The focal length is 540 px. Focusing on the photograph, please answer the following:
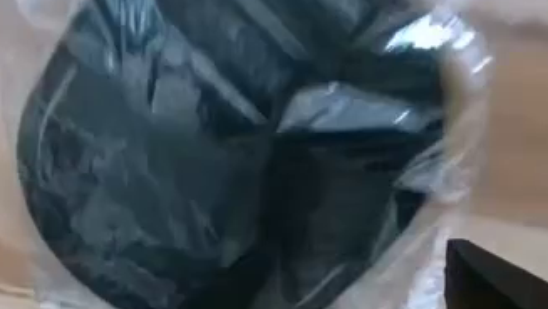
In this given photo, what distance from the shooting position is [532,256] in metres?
0.125

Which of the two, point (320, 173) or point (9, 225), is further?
point (9, 225)

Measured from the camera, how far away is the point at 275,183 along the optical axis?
4.48 inches

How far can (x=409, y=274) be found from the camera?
0.412 ft

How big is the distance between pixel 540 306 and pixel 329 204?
0.164 ft

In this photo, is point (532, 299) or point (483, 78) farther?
point (483, 78)

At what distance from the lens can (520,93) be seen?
0.111 m

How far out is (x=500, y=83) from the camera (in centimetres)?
11.1

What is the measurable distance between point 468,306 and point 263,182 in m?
0.047

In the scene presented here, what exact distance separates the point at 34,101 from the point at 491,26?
9.6 centimetres

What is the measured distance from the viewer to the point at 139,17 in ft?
0.358

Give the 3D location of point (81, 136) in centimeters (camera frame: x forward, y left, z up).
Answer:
(11.8, 4.0, 0.4)

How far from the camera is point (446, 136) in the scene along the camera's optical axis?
0.362 ft

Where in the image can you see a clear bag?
(191, 116)

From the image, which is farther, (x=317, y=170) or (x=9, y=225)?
(x=9, y=225)

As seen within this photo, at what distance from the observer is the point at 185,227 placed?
12.0 cm

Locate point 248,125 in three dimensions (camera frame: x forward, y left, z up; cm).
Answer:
(11.1, 0.5, 0.6)

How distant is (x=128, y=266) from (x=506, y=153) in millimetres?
89
